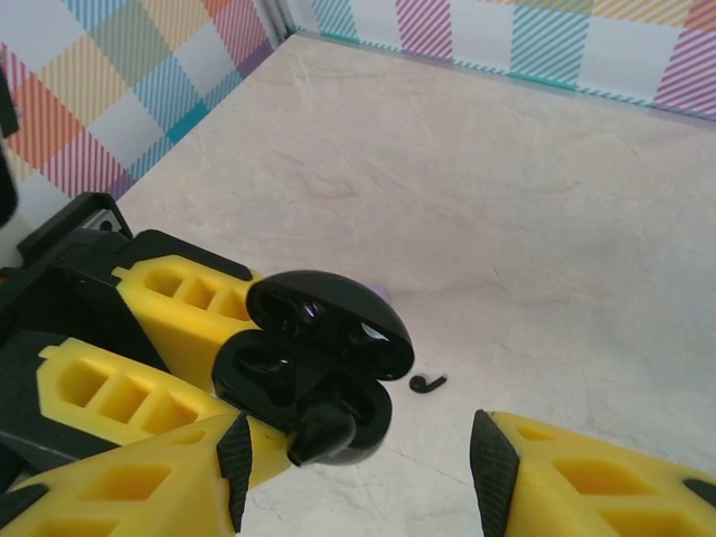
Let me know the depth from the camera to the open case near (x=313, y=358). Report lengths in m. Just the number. 0.117
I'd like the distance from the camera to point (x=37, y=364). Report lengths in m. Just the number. 0.106
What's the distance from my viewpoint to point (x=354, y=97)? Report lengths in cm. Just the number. 62.3
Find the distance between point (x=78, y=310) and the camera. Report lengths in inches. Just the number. 5.4
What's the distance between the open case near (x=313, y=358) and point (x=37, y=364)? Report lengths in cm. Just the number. 6.7
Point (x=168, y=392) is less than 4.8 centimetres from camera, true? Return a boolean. False
